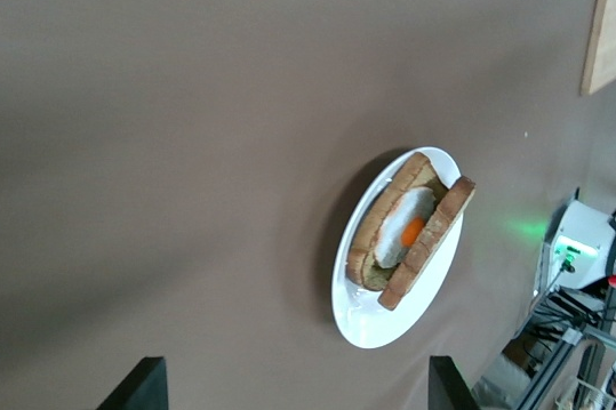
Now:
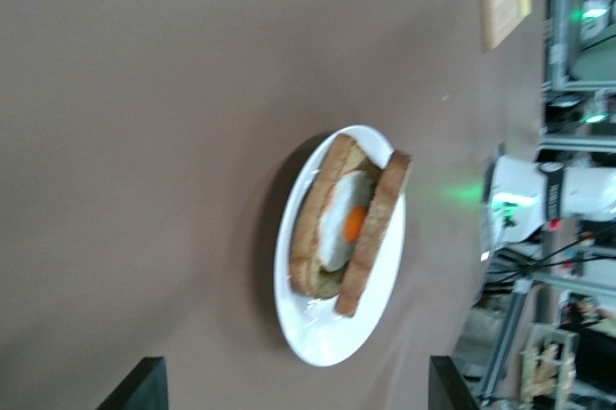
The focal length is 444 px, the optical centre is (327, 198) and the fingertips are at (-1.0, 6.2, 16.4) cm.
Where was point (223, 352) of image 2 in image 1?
[281, 311]
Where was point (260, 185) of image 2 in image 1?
[340, 181]
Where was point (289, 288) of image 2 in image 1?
[345, 273]
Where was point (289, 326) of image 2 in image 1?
[338, 305]
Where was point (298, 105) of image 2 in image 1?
[386, 120]
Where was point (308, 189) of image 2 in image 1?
[379, 193]
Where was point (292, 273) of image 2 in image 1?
[349, 261]
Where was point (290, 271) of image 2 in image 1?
[349, 259]
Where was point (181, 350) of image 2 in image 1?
[247, 299]
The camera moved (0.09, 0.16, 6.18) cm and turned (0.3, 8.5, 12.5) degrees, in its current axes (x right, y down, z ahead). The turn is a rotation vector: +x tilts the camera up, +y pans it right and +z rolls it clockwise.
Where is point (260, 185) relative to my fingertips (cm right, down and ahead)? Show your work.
Match in image 1: (340, 181)
Lens distortion: small
Without the rotation = (340, 181) rotated by (-0.3, -8.5, -12.5) degrees = (271, 188)
Parallax in x = 271 − 260 = 11 px
Pixels from centre = 271 − 327 = -56 px
Depth = (focal length × move right − pixels from centre × move ahead) / parallax = (444 × 0.09 − (-56) × 6.18) / 11 = (39.96 − (-346.08)) / 11 = 386.04 / 11 = 35.1 cm
Right of the camera = (x − centre x) × depth / focal length = (260 − 327) × 35.1 / 444 = -5.3 cm
Down from the camera = (y − centre y) × depth / focal length = (185 − 198) × 35.1 / 444 = -1.0 cm
From the fingertips = (right, down, depth) − fingertips = (-5.3, -1.0, 35.1) − (-1.0, 6.2, 16.4) = (-4.3, -7.2, 18.7) cm
Is that point where the fingertips would close? no
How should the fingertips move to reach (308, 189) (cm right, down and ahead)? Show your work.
Match in image 1: (379, 193)
Lens distortion: small
Without the rotation = (379, 193) rotated by (-0.3, -8.5, -12.5) degrees = (311, 191)
Parallax in x = 311 − 308 = 3 px, too small to triangulate
Estimated depth ≈ 37.1 cm
Right of the camera = (x − centre x) × depth / focal length = (308 − 327) × 37.1 / 444 = -1.6 cm
Down from the camera = (y − centre y) × depth / focal length = (189 − 198) × 37.1 / 444 = -0.8 cm
From the fingertips = (right, down, depth) − fingertips = (-1.6, -0.8, 37.1) − (-1.0, 6.2, 16.4) = (-0.6, -7.0, 20.7) cm
Is that point where the fingertips would close? no
